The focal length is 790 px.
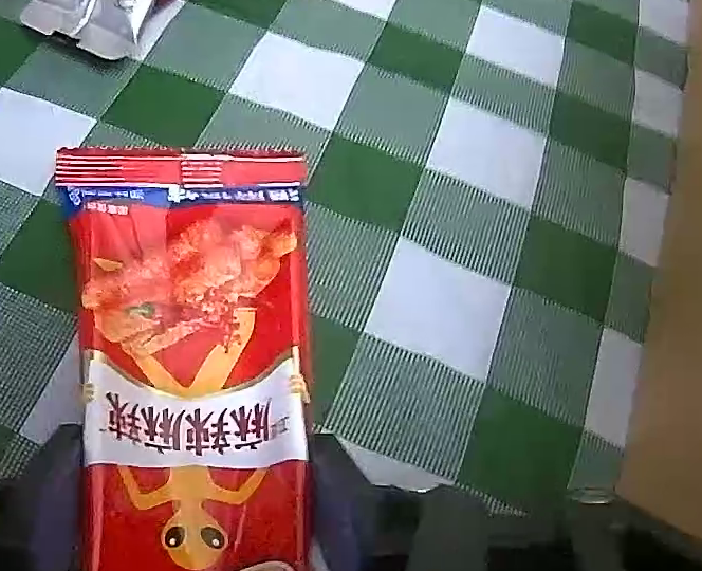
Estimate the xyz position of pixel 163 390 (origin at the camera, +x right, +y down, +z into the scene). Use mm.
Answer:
(-30, 17, 123)

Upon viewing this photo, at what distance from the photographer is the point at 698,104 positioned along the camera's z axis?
0.246 meters

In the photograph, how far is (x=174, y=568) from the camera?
4.50 inches

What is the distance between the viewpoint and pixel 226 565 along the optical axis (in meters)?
0.116

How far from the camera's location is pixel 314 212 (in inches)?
8.30

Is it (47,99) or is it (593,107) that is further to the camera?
(593,107)

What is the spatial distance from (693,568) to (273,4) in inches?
8.82

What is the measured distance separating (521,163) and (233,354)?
13.8 centimetres

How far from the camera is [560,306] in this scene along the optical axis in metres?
0.211

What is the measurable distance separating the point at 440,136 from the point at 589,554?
171 millimetres

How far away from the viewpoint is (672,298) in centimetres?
20.2

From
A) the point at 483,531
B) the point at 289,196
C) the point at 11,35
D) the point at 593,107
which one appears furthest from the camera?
the point at 593,107

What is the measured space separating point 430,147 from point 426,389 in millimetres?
78

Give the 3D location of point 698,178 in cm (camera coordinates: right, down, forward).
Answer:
(10.5, -3.0, 21.9)

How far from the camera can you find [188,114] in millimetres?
221

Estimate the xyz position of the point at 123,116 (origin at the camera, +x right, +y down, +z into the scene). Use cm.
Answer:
(-6.4, -4.8, 21.6)

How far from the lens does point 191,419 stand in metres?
0.123

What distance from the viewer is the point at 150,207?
133mm

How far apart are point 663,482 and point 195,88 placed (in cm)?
16.7

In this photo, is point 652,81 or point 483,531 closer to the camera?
point 483,531

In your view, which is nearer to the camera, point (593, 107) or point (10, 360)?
point (10, 360)

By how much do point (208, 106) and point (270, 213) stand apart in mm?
99

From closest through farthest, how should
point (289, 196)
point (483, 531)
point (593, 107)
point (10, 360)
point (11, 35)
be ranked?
1. point (483, 531)
2. point (289, 196)
3. point (10, 360)
4. point (11, 35)
5. point (593, 107)
